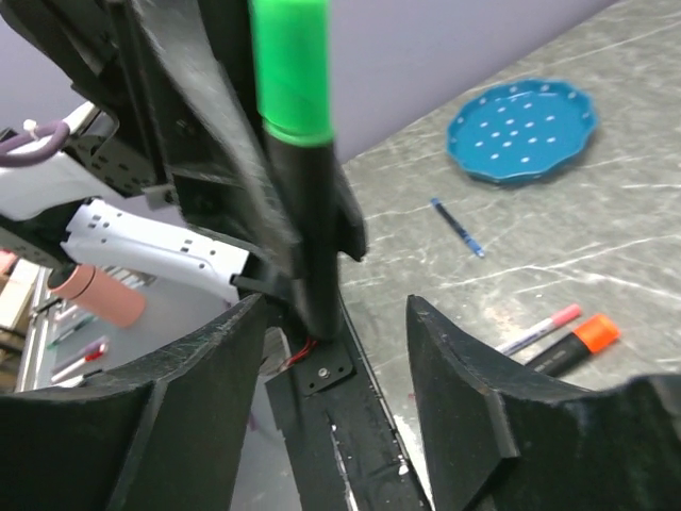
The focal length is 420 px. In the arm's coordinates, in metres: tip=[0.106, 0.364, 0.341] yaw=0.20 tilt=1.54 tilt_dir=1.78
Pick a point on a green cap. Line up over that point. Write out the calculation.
Green cap: at (289, 27)
Spot straight below the gripper: (333, 305)
Offset right in the picture ~ 0.028 m (measured in the arm's xy plane; from this camera angle, the point appears left of the landing spot)
Offset up in the picture ~ 0.017 m
Picture right, in the arm's axes = (cos(yaw), sin(yaw)) = (cos(0.20), sin(0.20)) = (0.980, 0.199)
Picture up, in the arm's axes = (-sin(yaw), cos(yaw)) = (-0.199, 0.980)
Move = offset right * picture right + offset up * picture up = 0.028 * (0.980, 0.199) + 0.017 * (-0.199, 0.980) = (0.024, 0.022) m
Goal = tip + move = (0.106, 0.364) + (0.024, 0.022) = (0.130, 0.386) m
Distance to move = sqrt(0.024**2 + 0.022**2) = 0.033 m
Lined up to begin with (within 0.02 m)? 0.033 >= 0.02, so no
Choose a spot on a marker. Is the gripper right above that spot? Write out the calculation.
Marker: at (599, 332)
Spot straight below the gripper: (333, 305)
Offset right in the picture ~ 0.132 m
Offset up in the picture ~ 0.111 m (measured in the arm's xy plane; from this camera angle, the point appears below the landing spot)
Picture right, in the arm's axes = (cos(yaw), sin(yaw)) = (cos(0.20), sin(0.20)) = (0.980, 0.199)
Picture up, in the arm's axes = (-sin(yaw), cos(yaw)) = (-0.199, 0.980)
Move = offset right * picture right + offset up * picture up = 0.132 * (0.980, 0.199) + 0.111 * (-0.199, 0.980) = (0.107, 0.135) m
Goal = tip + move = (0.106, 0.364) + (0.107, 0.135) = (0.213, 0.499) m
Distance to move = sqrt(0.107**2 + 0.135**2) = 0.172 m
Lined up (within 0.02 m)? 0.172 >= 0.02, so no
